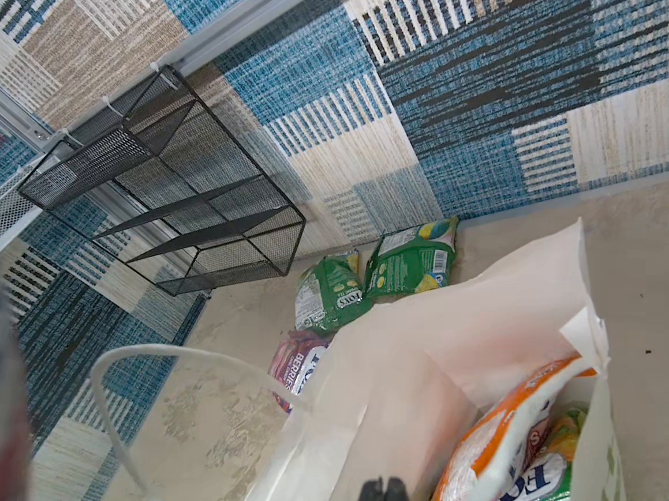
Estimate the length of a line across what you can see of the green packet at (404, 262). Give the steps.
Actual size ≈ 14.5 cm
Endpoints: (367, 273), (454, 249)
Size in the image = sqrt((454 - 367)^2 + (273 - 249)^2) = 90 px
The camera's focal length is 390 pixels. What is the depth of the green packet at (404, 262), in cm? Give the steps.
Distance from the camera = focal length * actual size / size in the image = 390 * 14.5 / 90 = 62.8 cm
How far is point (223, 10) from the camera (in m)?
0.497
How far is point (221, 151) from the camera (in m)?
0.672
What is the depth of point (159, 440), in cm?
69.7
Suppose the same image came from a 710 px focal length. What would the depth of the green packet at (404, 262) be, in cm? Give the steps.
Distance from the camera = focal length * actual size / size in the image = 710 * 14.5 / 90 = 114.4 cm
